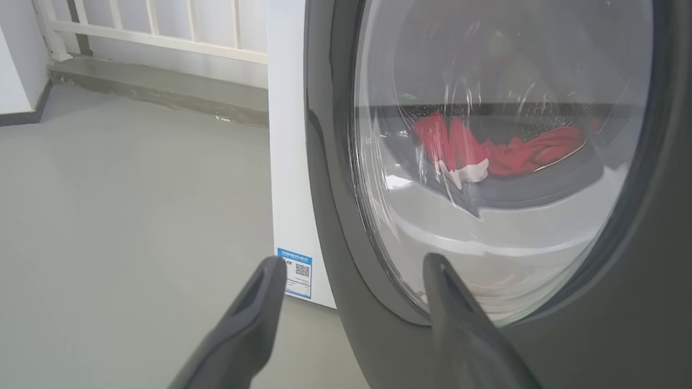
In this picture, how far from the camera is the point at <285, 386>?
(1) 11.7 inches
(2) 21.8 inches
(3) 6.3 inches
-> (2) 21.8 inches
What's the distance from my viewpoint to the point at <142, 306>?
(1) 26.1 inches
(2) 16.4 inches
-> (1) 26.1 inches
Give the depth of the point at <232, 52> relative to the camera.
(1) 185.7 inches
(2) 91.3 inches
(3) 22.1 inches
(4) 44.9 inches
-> (4) 44.9 inches
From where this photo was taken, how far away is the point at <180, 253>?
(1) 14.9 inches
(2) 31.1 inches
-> (2) 31.1 inches
